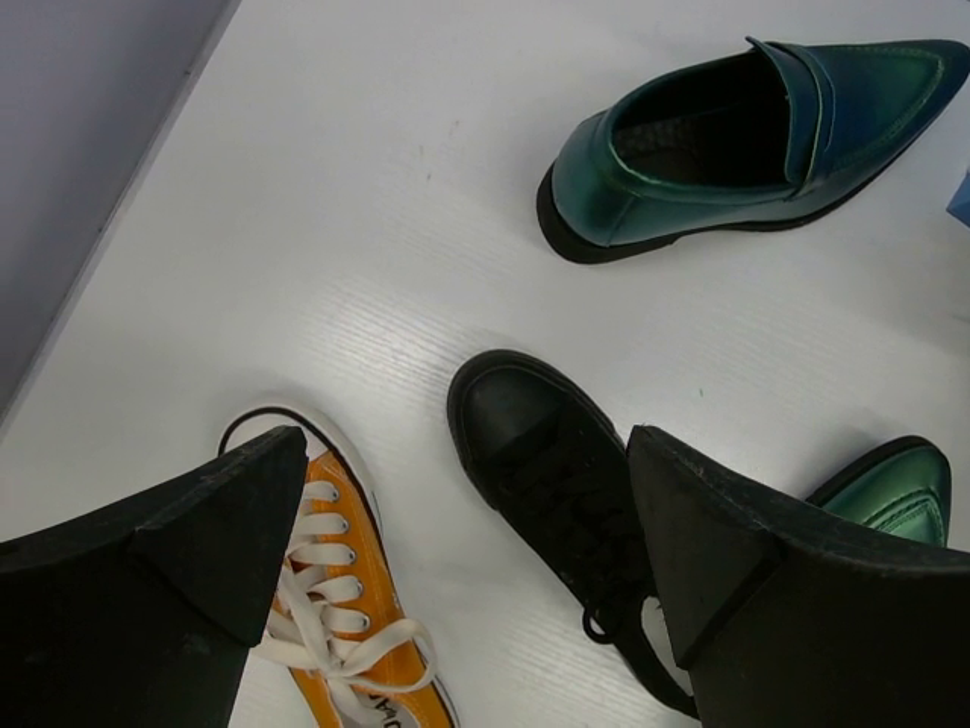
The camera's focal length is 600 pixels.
Are my fingertips within 8 centimetres of the black shoe at (540, 451)?
a. No
b. Yes
Answer:
a. No
Are my fingertips within 10 centimetres of the dark green leather-look loafer at (755, 140)?
a. Yes
b. No
Answer:
b. No
Are my fingertips within 9.1 centimetres of the orange sneaker at (341, 633)?
a. Yes
b. No
Answer:
b. No
